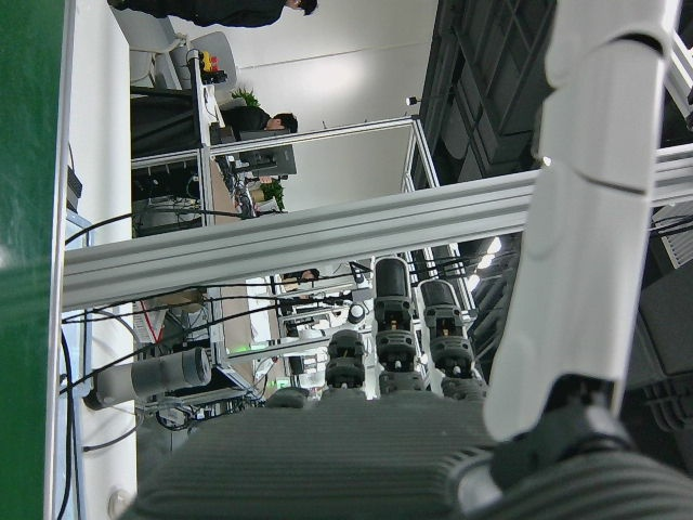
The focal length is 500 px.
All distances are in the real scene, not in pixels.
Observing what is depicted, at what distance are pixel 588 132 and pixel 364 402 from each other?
0.253 feet

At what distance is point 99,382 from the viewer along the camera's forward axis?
0.949 metres

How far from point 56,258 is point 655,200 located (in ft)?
1.984

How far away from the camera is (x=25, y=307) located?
0.347 m

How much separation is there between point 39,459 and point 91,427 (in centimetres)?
70.5

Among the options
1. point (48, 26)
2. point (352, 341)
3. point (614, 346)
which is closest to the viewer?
point (614, 346)

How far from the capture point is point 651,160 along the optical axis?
8.9cm

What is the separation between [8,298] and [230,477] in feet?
1.017

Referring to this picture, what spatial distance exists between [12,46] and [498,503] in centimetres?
46.7

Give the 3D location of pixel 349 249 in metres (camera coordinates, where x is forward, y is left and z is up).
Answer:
(0.538, -0.001, 0.015)

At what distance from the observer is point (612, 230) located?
8.9 cm

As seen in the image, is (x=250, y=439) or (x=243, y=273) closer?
(x=250, y=439)

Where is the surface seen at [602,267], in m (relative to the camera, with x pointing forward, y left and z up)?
(0.088, -0.045, -0.001)

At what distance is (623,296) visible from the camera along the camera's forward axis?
88mm

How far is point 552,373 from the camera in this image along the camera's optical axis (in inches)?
3.55

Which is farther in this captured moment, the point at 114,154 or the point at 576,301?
the point at 114,154

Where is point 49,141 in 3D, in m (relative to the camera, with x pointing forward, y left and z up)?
(0.424, 0.253, 0.104)

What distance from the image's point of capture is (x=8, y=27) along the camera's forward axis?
0.388m

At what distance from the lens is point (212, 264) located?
1.741 feet

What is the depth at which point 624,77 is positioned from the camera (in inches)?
3.61

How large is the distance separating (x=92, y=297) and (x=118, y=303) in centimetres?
2.7

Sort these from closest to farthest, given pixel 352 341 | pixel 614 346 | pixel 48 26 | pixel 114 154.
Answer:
1. pixel 614 346
2. pixel 352 341
3. pixel 48 26
4. pixel 114 154
